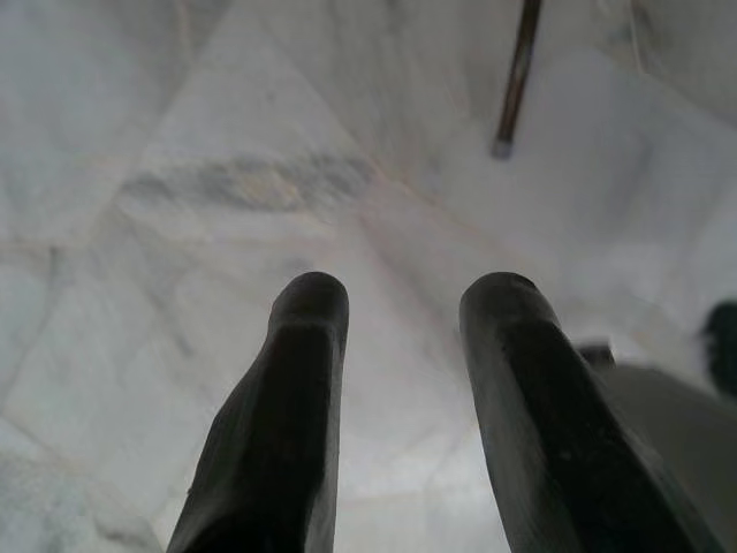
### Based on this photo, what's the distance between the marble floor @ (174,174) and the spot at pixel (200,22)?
8.4 inches.

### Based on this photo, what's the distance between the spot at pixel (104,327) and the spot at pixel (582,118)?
27.9 inches.

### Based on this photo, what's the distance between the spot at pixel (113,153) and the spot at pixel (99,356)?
11.6 inches.

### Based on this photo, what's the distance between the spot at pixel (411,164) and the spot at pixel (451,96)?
3.9 inches.

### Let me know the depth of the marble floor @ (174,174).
25.9 inches.

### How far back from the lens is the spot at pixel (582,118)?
22.8 inches.

